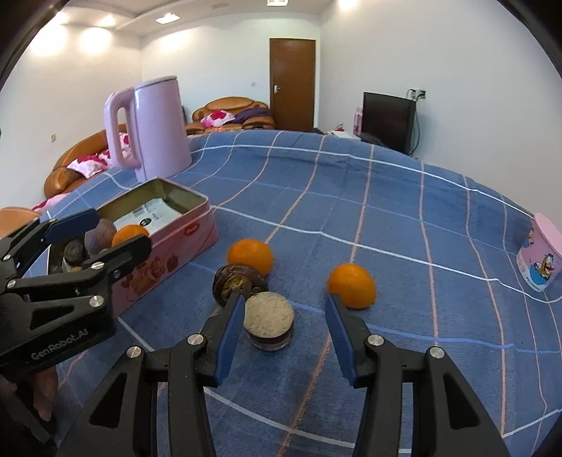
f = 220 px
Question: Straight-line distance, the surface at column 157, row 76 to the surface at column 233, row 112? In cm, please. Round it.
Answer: Around 197 cm, point to point.

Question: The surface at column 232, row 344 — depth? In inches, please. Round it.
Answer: 3 in or so.

